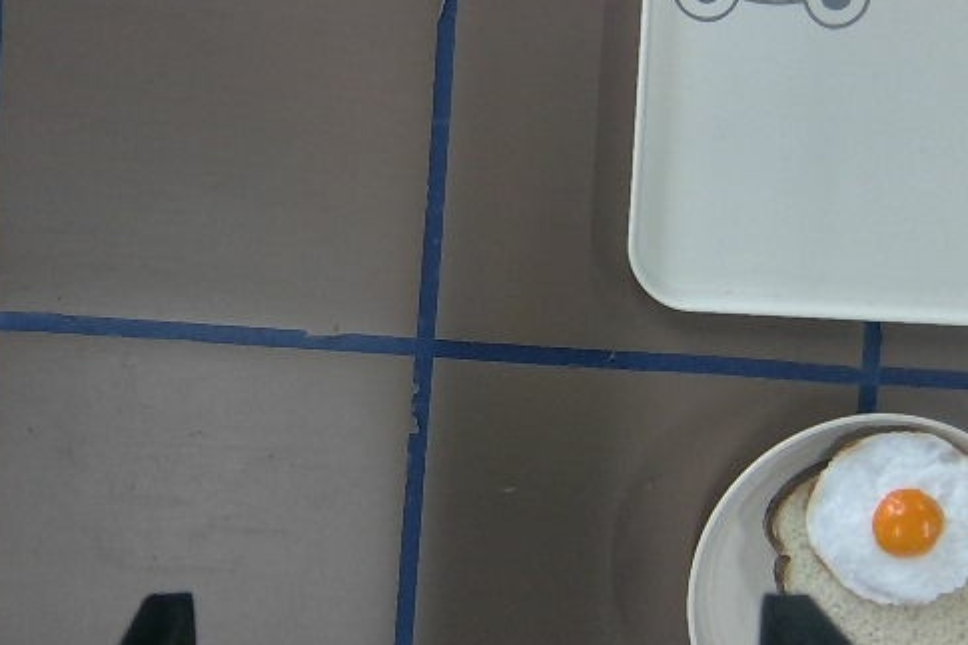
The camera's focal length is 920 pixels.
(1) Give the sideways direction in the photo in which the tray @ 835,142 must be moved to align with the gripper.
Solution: Left.
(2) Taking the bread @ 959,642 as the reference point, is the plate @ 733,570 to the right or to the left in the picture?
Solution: Left.
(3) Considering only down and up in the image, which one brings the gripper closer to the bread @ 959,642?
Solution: Down.
